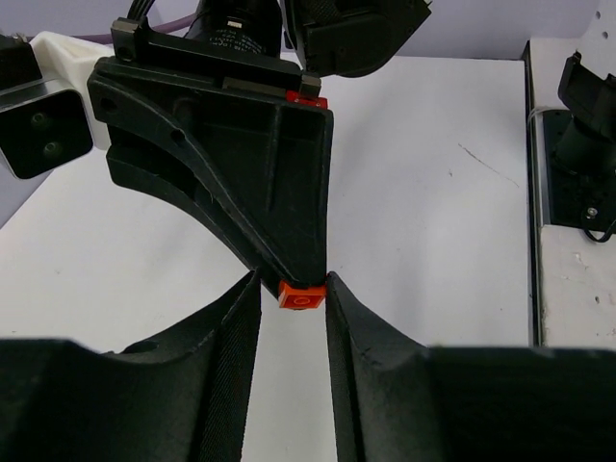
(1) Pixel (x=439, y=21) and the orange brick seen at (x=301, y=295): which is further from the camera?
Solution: pixel (x=439, y=21)
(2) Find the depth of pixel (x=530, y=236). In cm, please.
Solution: 42.0 cm
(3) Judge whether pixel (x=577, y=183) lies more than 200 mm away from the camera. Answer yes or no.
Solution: yes
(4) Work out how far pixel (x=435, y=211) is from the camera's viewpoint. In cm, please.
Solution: 45.7 cm
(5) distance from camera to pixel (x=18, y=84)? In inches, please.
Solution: 6.5 in
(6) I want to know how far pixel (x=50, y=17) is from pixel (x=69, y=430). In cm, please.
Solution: 72.5 cm
